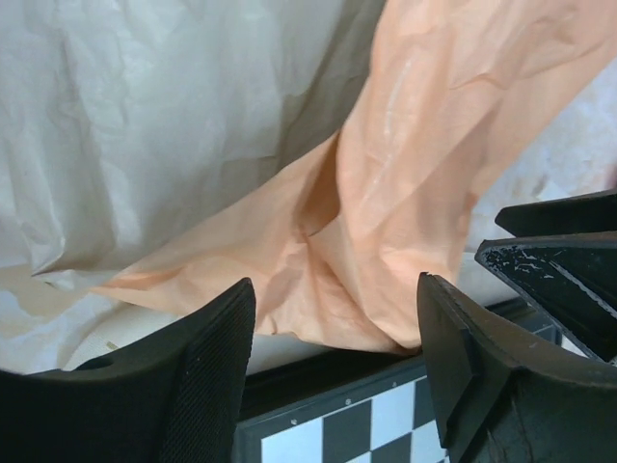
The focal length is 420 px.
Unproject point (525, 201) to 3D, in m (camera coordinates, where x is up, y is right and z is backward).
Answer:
(0.028, 0.201, -0.369)

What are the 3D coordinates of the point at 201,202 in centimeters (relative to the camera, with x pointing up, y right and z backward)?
(1.5, -5.4, -21.6)

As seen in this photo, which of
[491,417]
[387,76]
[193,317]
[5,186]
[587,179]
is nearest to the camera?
[491,417]

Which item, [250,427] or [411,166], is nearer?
[250,427]

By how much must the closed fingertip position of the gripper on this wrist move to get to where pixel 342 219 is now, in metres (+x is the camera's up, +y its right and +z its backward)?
(0.026, 0.006, -0.068)

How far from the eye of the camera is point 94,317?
19.8cm

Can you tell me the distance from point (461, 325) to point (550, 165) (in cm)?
36.0

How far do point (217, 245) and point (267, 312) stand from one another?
0.046 metres

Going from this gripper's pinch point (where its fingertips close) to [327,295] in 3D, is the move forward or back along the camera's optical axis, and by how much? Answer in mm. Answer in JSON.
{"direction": "forward", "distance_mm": 92}

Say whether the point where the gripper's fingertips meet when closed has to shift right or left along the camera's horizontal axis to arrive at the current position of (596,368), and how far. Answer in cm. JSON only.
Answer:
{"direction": "right", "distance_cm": 3.5}

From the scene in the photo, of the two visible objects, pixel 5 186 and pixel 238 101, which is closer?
pixel 5 186

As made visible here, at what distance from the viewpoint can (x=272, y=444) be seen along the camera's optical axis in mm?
212

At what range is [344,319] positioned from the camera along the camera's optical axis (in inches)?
9.63

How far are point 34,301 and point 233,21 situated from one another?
0.158m

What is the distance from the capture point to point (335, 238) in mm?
223

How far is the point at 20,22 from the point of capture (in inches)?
6.68

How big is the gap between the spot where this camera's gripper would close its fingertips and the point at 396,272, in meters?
0.115

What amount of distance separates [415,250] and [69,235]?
0.607 feet

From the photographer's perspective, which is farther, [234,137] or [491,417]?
[234,137]

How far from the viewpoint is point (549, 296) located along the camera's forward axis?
199mm

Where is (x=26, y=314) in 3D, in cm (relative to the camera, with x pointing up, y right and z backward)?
(-3.5, -11.9, -18.4)

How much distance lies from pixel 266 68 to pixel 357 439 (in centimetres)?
21.6

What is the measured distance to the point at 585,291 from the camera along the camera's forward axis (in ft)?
0.608

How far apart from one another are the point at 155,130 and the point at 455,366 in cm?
16.7

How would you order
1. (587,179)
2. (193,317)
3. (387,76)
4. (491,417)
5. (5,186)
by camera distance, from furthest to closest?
1. (587,179)
2. (387,76)
3. (5,186)
4. (193,317)
5. (491,417)

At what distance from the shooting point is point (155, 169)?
20.2cm

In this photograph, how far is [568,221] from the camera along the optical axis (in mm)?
243
